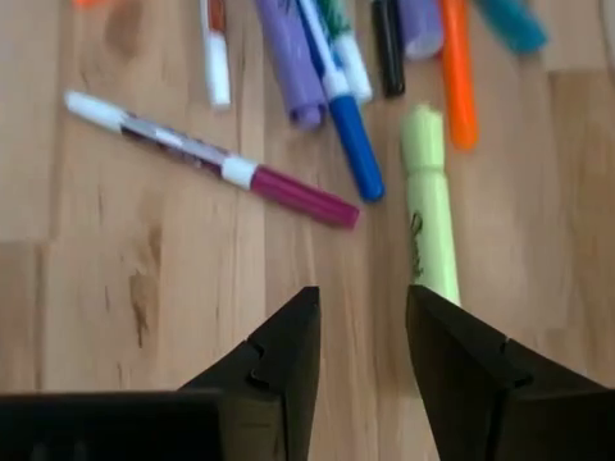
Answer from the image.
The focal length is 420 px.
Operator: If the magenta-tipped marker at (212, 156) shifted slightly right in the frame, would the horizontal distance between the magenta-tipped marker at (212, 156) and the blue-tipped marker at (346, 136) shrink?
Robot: yes
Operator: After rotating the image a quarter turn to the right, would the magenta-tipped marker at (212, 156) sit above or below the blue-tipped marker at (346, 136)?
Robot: above
